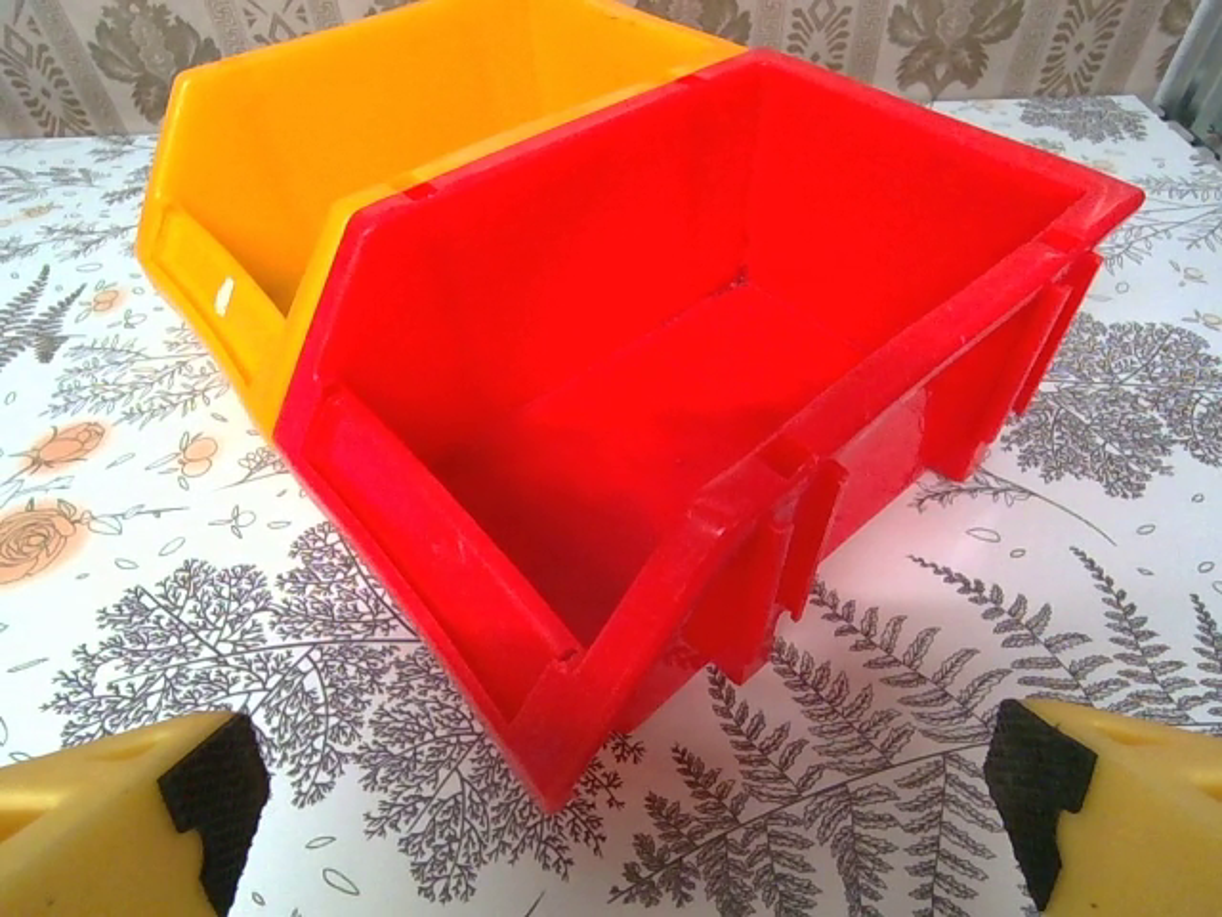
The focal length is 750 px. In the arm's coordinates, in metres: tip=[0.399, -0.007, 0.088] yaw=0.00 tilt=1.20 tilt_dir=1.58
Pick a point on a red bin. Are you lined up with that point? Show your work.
Red bin: at (625, 363)
Where the gripper would land if it went straight down: (639, 895)
Gap right in the picture ~ 0.002 m
Gap up in the picture ~ 0.155 m
Picture right, in the arm's axes = (cos(yaw), sin(yaw)) = (cos(0.00), sin(0.00)) = (1.000, 0.000)
Picture up, in the arm's axes = (-sin(yaw), cos(yaw)) = (0.000, 1.000)
Move = gap right * picture right + gap up * picture up = 0.002 * (1.000, 0.000) + 0.155 * (0.000, 1.000) = (0.002, 0.155) m
Goal = tip + move = (0.399, -0.007) + (0.002, 0.155) = (0.401, 0.148) m
Distance to move = sqrt(0.002**2 + 0.155**2) = 0.155 m
Lined up (within 0.02 m)? 0.155 >= 0.02, so no
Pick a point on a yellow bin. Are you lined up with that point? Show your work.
Yellow bin: at (291, 134)
Where the gripper would land if it went straight down: (639, 895)
Gap right in the picture ~ -0.112 m
Gap up in the picture ~ 0.223 m
Picture right, in the arm's axes = (cos(yaw), sin(yaw)) = (cos(0.00), sin(0.00)) = (1.000, 0.000)
Picture up, in the arm's axes = (-sin(yaw), cos(yaw)) = (0.000, 1.000)
Move = gap right * picture right + gap up * picture up = -0.112 * (1.000, 0.000) + 0.223 * (0.000, 1.000) = (-0.112, 0.223) m
Goal = tip + move = (0.399, -0.007) + (-0.112, 0.223) = (0.287, 0.216) m
Distance to move = sqrt((-0.112)**2 + 0.223**2) = 0.250 m
Lined up (within 0.02 m)? 0.250 >= 0.02, so no
